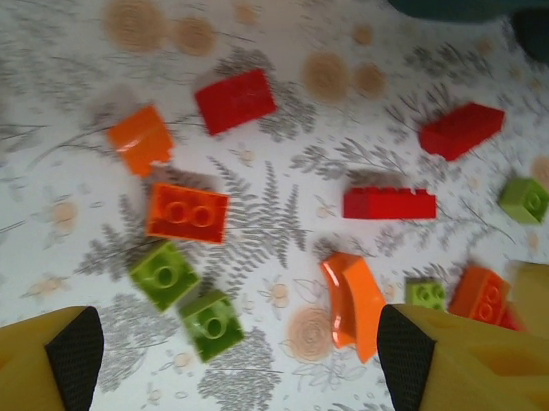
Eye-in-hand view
### Looking at the smooth lime green brick at (210, 319), how wide is it?
approximately 31 mm

### How far does the camera sit from the smooth lime green brick at (210, 319)?
approximately 240 mm

